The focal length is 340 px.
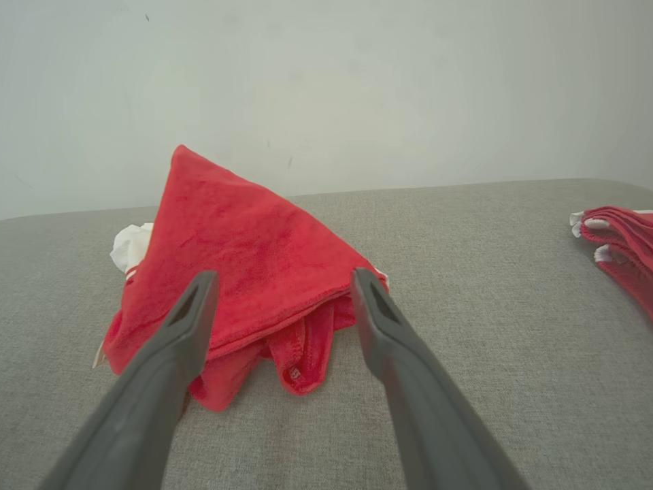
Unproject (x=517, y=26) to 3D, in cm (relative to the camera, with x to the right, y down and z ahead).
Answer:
(26.0, -29.8, 48.4)

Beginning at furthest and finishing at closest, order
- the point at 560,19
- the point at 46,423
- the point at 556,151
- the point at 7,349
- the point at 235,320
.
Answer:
the point at 556,151 > the point at 560,19 > the point at 7,349 > the point at 46,423 > the point at 235,320

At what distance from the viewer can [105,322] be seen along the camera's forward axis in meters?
0.25

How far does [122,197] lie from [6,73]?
0.28 m

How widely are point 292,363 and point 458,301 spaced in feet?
0.46

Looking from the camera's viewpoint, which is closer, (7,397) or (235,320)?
(235,320)

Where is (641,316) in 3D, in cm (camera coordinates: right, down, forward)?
(21.4, 4.8, 23.1)

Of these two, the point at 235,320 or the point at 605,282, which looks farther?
the point at 605,282

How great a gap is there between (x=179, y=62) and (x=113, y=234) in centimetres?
31.3

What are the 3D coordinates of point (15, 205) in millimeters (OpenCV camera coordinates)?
(-706, -93, 680)

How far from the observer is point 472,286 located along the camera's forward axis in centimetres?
26.5

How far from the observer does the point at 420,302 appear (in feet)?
0.83

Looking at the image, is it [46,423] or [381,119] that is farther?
[381,119]

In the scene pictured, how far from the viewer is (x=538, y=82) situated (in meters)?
0.52

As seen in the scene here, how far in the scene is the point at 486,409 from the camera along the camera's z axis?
183 mm

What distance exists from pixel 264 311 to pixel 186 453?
98 millimetres

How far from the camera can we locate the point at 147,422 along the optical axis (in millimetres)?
58

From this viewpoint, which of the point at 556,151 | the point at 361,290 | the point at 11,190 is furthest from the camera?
the point at 11,190

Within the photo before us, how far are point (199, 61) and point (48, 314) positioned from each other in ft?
1.45

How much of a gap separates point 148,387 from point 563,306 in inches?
10.69

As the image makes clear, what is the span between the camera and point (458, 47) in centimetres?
50.1

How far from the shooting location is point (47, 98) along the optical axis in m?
0.56

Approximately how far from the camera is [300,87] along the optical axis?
0.54 meters
